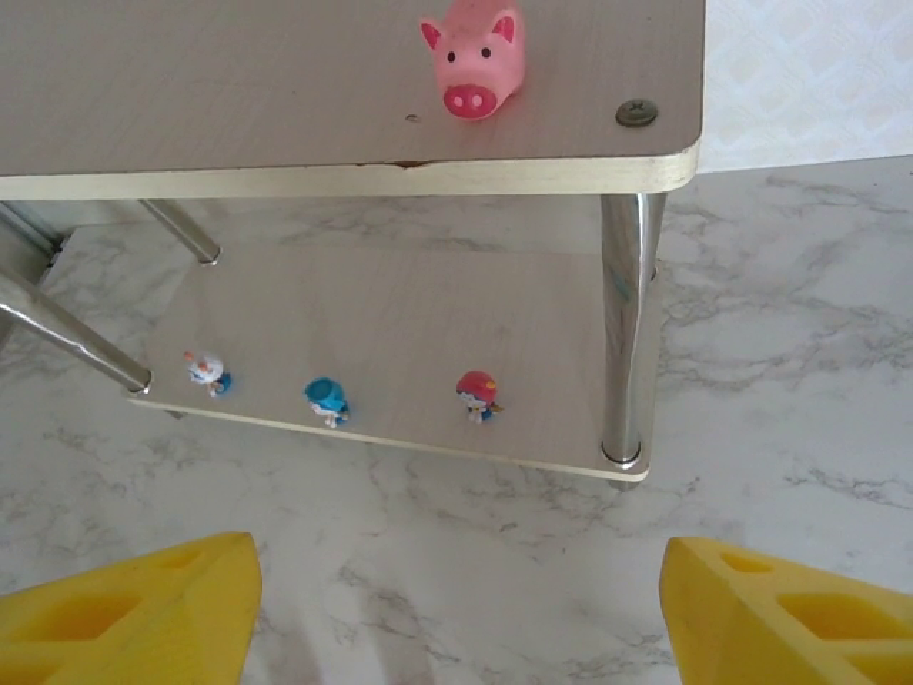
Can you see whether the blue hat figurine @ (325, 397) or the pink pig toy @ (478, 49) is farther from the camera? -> The blue hat figurine sits farther back.
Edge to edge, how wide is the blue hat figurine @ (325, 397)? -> About 3 cm, judging by the image.
